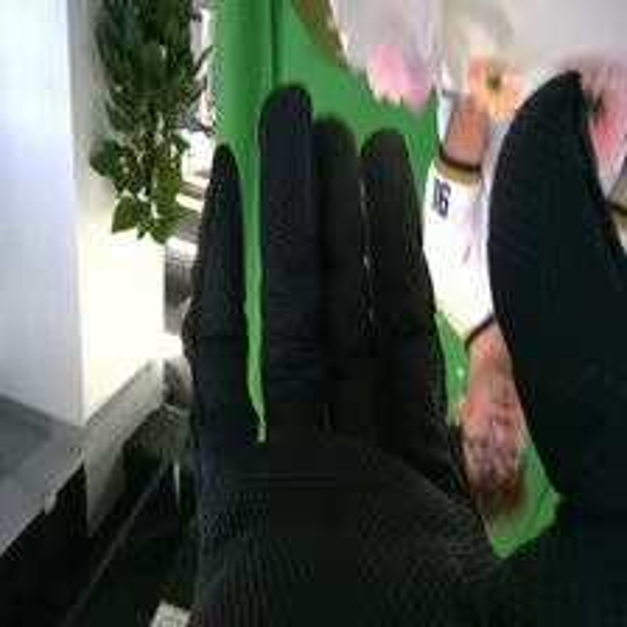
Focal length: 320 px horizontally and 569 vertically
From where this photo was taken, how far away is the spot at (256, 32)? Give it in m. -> ~1.245 meters.
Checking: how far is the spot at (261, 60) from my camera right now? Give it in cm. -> ~127.2 centimeters.
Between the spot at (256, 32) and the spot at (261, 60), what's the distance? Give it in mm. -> ~60 millimeters.
